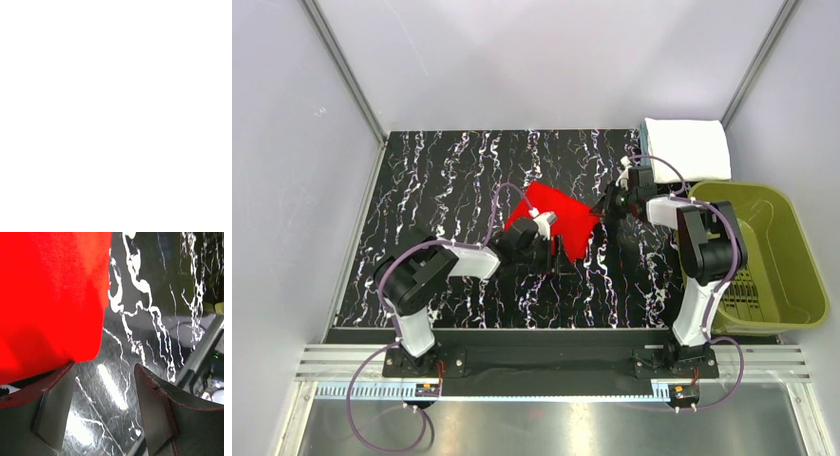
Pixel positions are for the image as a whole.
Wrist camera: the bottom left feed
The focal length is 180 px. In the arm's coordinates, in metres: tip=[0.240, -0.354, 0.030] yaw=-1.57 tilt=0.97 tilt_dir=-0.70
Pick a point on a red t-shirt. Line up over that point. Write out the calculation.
Red t-shirt: pixel (26, 297)
Spot straight below the gripper: (87, 363)
Error right in the picture ≈ -0.054 m
Error up in the picture ≈ 0.054 m
Picture right, in the arm's axes = (cos(yaw), sin(yaw)) = (cos(-1.57), sin(-1.57)) = (0.001, -1.000)
Picture up, in the arm's axes = (-sin(yaw), cos(yaw)) = (1.000, 0.001)
Move = error right × picture right + error up × picture up = -0.054 × (0.001, -1.000) + 0.054 × (1.000, 0.001) = (0.054, 0.054) m
New position = tip + move = (0.240, -0.354) + (0.054, 0.054) = (0.294, -0.300) m
Length of the move = √(0.054² + 0.054²) = 0.076 m
Lined up already (within 0.02 m)? 0.076 ≥ 0.02, so no
